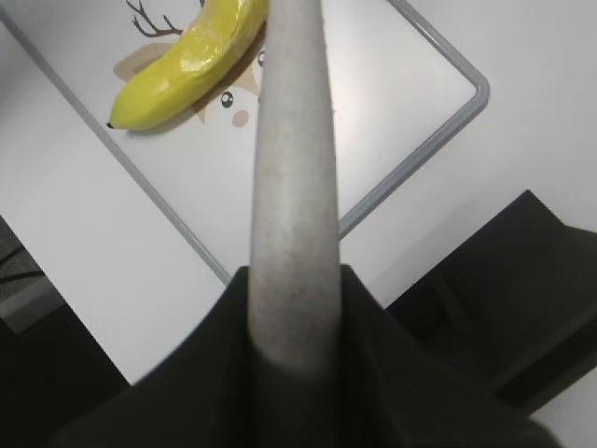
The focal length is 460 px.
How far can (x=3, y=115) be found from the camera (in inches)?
15.26

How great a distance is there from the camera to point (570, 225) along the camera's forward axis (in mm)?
283

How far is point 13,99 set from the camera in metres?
0.383

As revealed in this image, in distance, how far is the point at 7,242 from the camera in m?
1.280

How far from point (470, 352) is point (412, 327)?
84mm

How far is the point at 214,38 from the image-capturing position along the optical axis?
29.8cm

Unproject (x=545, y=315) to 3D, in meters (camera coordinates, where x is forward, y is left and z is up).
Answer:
(0.199, -0.106, -0.047)

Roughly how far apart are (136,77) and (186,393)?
0.292 meters

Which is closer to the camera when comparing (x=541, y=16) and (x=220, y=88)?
(x=541, y=16)

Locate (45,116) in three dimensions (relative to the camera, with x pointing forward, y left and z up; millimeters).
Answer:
(376, 208, 74)

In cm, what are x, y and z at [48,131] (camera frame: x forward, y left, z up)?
(37.6, 20.5, 6.2)

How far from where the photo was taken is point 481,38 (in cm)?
29.0

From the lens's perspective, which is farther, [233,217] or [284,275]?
[233,217]

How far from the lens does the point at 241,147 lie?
1.080 feet

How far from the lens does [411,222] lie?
0.309m

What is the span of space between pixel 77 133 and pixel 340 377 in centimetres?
34.3

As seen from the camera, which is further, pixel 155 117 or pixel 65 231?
pixel 65 231

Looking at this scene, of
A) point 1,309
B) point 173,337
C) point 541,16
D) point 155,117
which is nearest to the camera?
point 541,16

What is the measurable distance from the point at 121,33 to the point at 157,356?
251 mm

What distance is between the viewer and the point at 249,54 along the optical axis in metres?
0.322

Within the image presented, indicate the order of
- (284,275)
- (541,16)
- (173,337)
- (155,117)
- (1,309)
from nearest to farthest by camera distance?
1. (284,275)
2. (541,16)
3. (155,117)
4. (173,337)
5. (1,309)

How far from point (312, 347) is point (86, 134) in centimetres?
33.5

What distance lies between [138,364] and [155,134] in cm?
18.3
